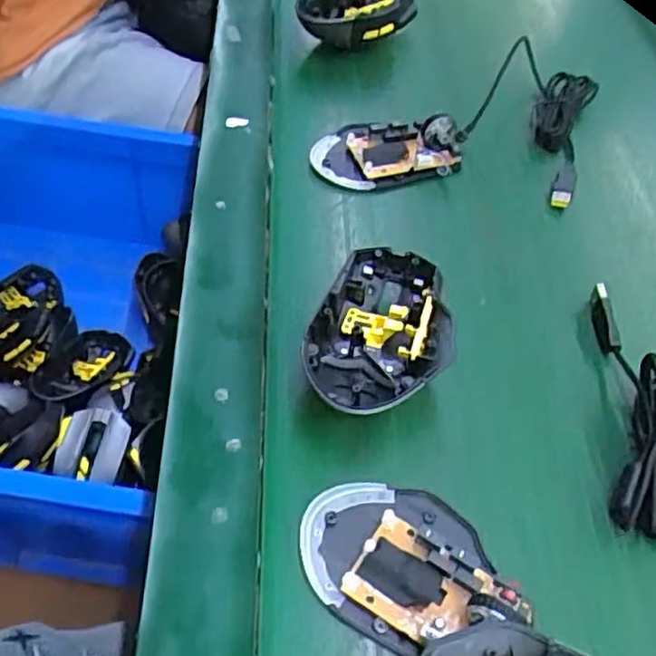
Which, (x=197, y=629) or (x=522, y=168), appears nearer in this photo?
(x=197, y=629)

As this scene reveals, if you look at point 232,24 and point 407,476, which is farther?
point 232,24

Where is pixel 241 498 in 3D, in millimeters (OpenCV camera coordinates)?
(-43, 84, 340)

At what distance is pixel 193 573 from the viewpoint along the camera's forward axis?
318 millimetres

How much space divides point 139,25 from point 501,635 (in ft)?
2.748

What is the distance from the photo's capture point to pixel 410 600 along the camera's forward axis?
307mm

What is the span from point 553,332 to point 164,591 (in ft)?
0.882

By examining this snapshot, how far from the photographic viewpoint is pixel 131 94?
79.2 centimetres

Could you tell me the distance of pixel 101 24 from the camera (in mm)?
871

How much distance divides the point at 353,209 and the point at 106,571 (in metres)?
0.411

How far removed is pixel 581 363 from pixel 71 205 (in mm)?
657

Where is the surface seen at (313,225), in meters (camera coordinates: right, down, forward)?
(-0.010, -0.070, 0.468)

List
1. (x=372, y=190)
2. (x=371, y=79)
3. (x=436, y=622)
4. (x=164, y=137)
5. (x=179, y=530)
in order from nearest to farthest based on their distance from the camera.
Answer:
(x=436, y=622)
(x=179, y=530)
(x=372, y=190)
(x=371, y=79)
(x=164, y=137)

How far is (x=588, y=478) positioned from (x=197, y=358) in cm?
22.1

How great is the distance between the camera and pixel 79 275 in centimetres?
90.8

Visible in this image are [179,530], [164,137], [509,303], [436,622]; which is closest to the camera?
[436,622]

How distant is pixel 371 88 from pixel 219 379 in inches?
11.59

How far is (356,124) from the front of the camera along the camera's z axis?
522 mm

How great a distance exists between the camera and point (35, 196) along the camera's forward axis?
0.844 m

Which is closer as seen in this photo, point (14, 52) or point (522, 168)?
point (522, 168)

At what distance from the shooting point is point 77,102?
2.699 feet

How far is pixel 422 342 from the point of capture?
36.1 cm

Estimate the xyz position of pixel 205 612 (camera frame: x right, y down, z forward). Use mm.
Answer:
(-55, 127, 307)
